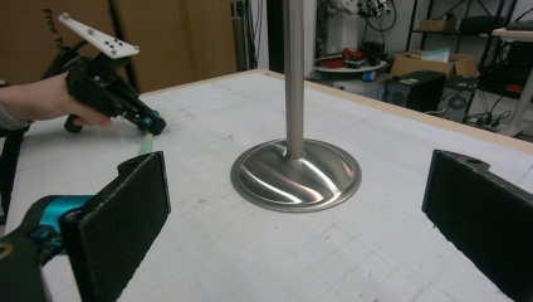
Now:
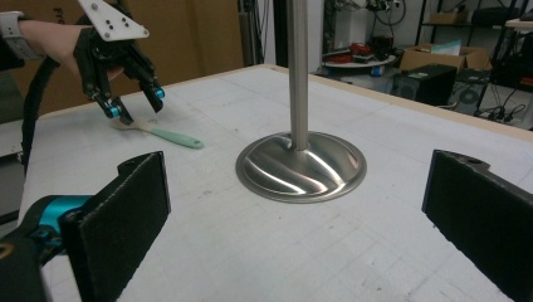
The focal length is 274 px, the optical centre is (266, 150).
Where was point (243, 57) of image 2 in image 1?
[236, 61]
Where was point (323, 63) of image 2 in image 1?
[316, 68]
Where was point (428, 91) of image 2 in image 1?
[418, 96]
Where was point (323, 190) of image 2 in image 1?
[319, 199]
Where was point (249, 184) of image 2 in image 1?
[244, 193]
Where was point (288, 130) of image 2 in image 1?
[283, 137]
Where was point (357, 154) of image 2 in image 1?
[352, 162]
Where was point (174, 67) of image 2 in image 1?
[166, 70]
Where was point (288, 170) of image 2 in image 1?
[284, 179]
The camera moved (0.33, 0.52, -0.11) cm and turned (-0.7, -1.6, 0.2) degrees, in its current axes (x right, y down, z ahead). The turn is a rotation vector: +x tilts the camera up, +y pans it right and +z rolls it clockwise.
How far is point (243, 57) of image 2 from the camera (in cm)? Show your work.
Match in image 1: (236, 61)
Lens distortion: small
Without the rotation = (236, 61) rotated by (0.7, 1.6, -0.2) degrees = (243, 58)
Disparity in y = 58 - 57 = 1 px, too small to triangulate
Estimated depth ≈ 196.6 cm
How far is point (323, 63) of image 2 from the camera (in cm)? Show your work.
Match in image 1: (316, 68)
Lens distortion: small
Without the rotation = (316, 68) rotated by (0.7, 1.6, -0.2) degrees = (324, 64)
Disparity in x = 324 - 323 = 1 px, too small to triangulate
Estimated depth ≈ 292.7 cm
